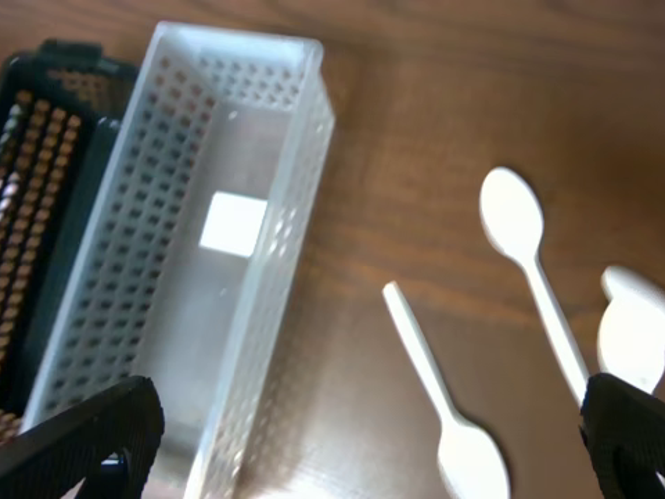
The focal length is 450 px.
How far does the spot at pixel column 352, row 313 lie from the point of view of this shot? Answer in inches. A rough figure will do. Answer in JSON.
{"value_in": 13}
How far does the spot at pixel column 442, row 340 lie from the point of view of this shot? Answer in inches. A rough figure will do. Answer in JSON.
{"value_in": 12}
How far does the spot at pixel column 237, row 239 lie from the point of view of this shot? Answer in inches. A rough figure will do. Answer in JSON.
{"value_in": 14}
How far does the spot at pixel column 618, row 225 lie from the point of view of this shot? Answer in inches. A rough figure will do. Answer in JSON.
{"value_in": 12}
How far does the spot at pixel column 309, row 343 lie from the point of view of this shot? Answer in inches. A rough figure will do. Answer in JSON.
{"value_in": 13}
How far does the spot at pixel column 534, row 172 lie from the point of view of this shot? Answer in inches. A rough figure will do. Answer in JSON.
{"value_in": 12}
